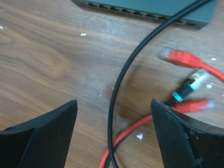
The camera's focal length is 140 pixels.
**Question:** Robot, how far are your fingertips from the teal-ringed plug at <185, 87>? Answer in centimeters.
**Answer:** 8.3 centimeters.

